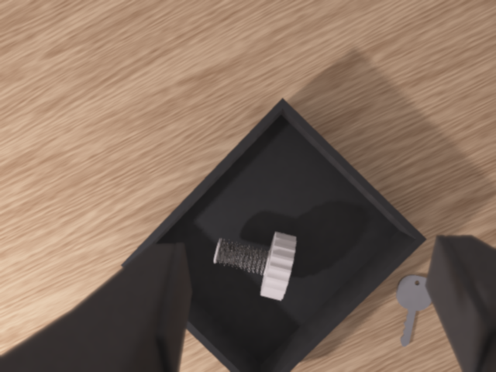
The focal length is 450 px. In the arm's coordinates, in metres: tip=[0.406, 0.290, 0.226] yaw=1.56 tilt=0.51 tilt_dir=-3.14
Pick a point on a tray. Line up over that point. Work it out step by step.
Tray: at (292, 204)
Going straight down, the gripper lands at: (281, 192)
Offset right in the image ~ 0.008 m
Offset up in the image ~ -0.010 m
Image right, in the arm's axes = (cos(yaw), sin(yaw)) = (cos(1.56), sin(1.56)) = (0.011, 1.000)
Image up, in the arm's axes = (-sin(yaw), cos(yaw)) = (-1.000, 0.011)
Move = offset right * image right + offset up * image up = 0.008 * (0.011, 1.000) + (-0.010) * (-1.000, 0.011) = (0.010, 0.008) m
Goal = tip + move = (0.406, 0.290) + (0.010, 0.008) = (0.416, 0.298) m
Distance to move = sqrt(0.010**2 + 0.008**2) = 0.013 m
Lined up before the move (within 0.02 m)? 0.013 < 0.02, so yes
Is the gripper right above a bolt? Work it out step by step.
Bolt: at (263, 261)
Going straight down, the gripper lands at: (281, 192)
Offset right in the image ~ -0.015 m
Offset up in the image ~ -0.048 m
Image right, in the arm's axes = (cos(yaw), sin(yaw)) = (cos(1.56), sin(1.56)) = (0.011, 1.000)
Image up, in the arm's axes = (-sin(yaw), cos(yaw)) = (-1.000, 0.011)
Move = offset right * image right + offset up * image up = -0.015 * (0.011, 1.000) + (-0.048) * (-1.000, 0.011) = (0.048, -0.016) m
Goal = tip + move = (0.406, 0.290) + (0.048, -0.016) = (0.454, 0.274) m
Distance to move = sqrt(0.048**2 + (-0.016)**2) = 0.051 m
Lined up (within 0.02 m)? 0.051 >= 0.02, so no
